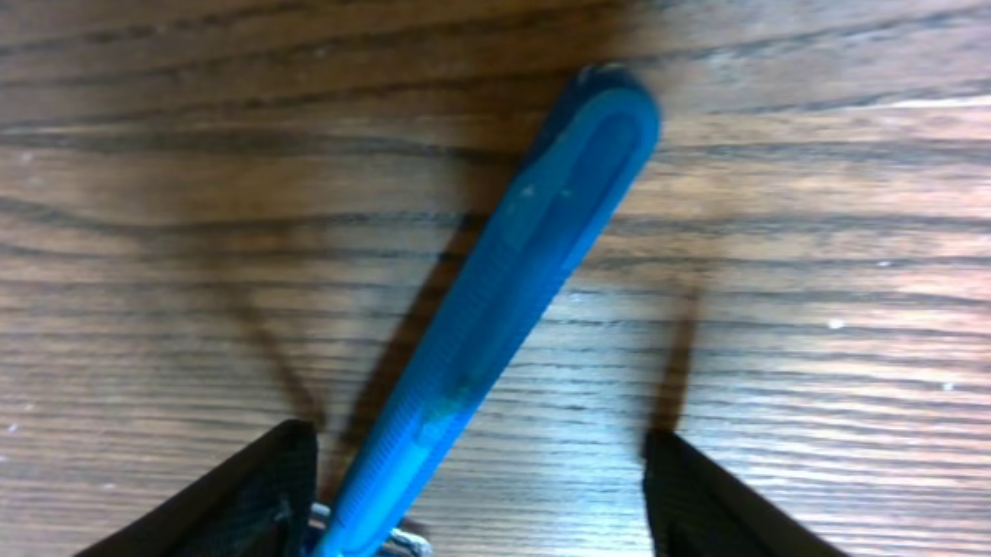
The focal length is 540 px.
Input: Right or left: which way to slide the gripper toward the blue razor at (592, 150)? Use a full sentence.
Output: To reach the blue razor at (592, 150), the hand has to go right.
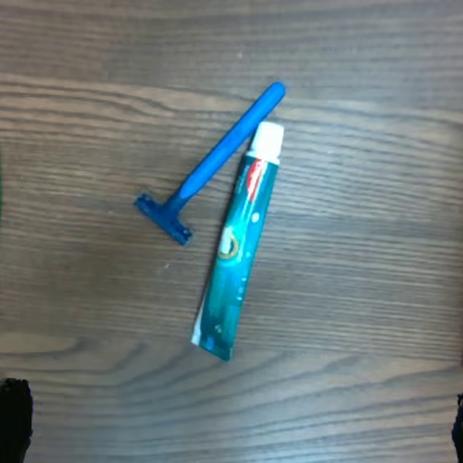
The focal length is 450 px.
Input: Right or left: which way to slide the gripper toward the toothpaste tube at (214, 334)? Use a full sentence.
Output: To reach the toothpaste tube at (214, 334), the hand has to go left.
